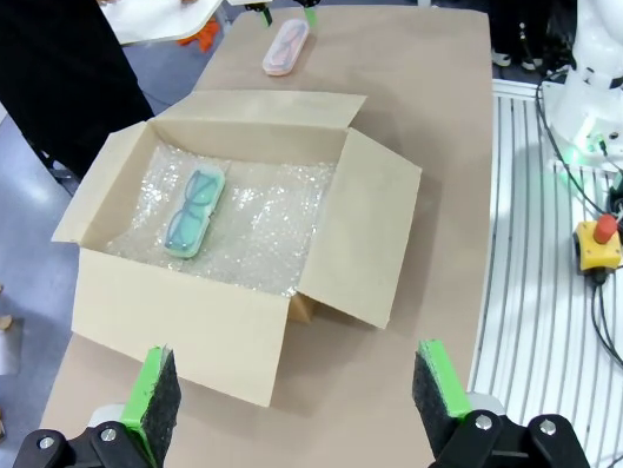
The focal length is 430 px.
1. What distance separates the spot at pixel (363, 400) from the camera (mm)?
492 mm
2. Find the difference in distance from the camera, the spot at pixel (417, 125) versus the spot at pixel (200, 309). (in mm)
180 mm
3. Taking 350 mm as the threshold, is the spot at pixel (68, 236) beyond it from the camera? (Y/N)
Y
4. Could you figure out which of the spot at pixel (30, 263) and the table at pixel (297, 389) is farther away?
The spot at pixel (30, 263)
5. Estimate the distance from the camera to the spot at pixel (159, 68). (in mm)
2459 mm
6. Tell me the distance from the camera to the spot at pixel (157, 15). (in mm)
1118 mm
